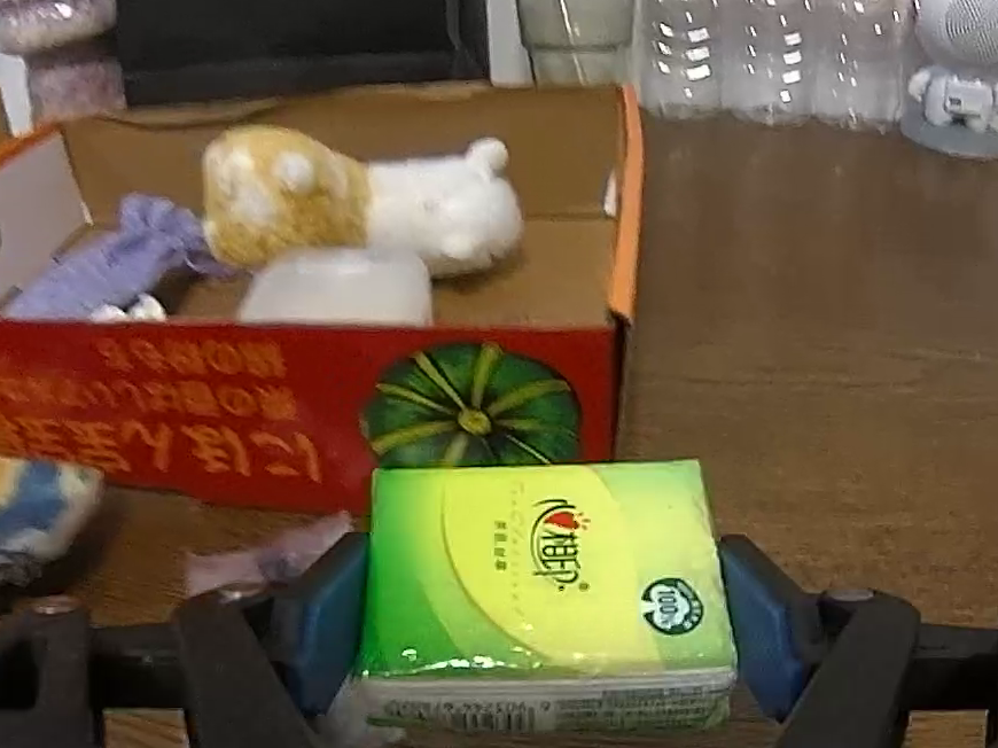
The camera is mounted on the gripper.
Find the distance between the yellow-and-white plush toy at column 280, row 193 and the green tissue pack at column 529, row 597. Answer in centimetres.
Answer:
Around 23.1 centimeters.
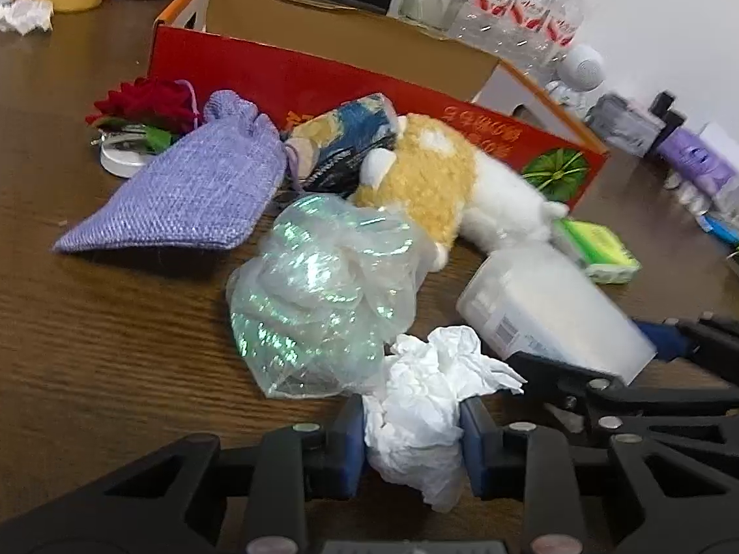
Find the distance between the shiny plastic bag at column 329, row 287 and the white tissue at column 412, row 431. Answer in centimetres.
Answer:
Around 5.1 centimeters.
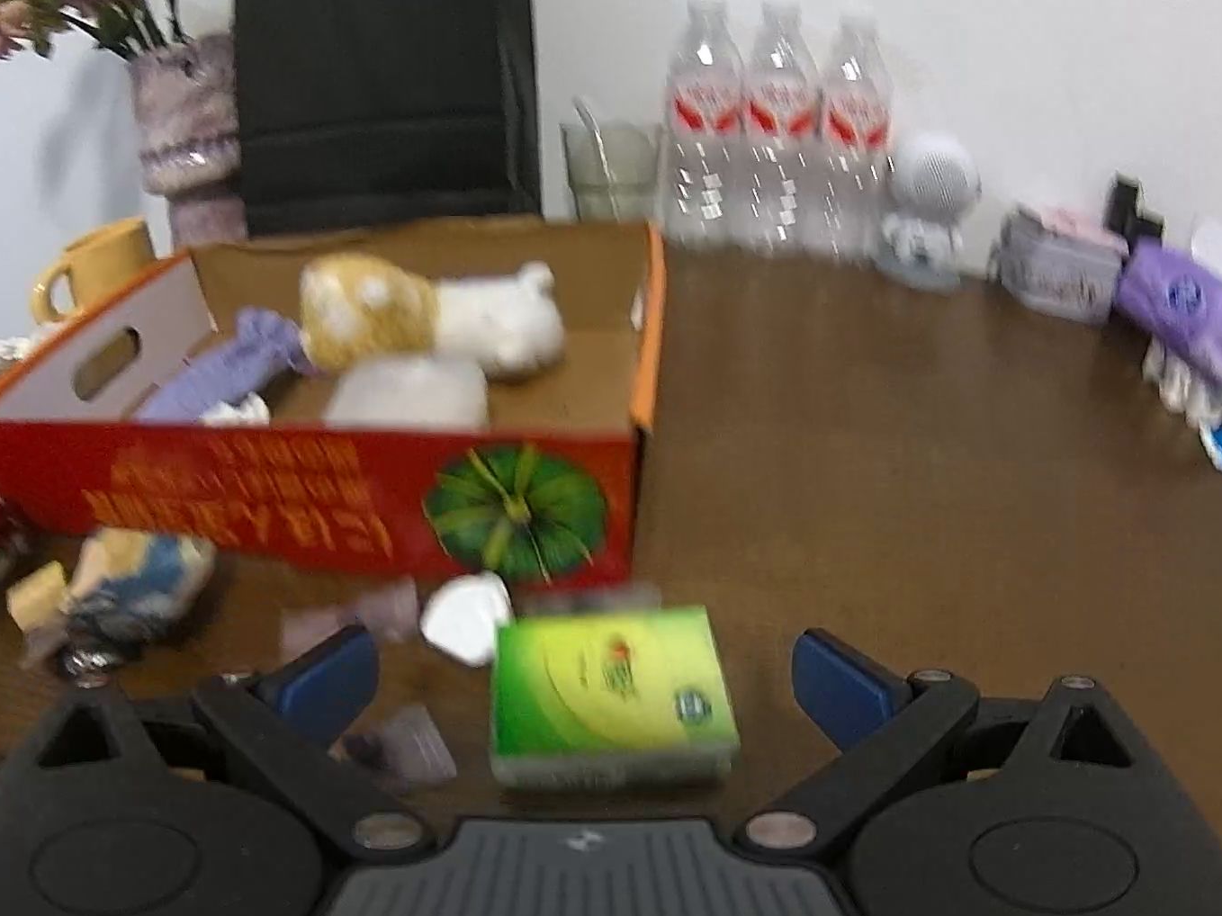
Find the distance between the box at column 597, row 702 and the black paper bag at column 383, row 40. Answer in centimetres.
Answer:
Around 50.0 centimeters.
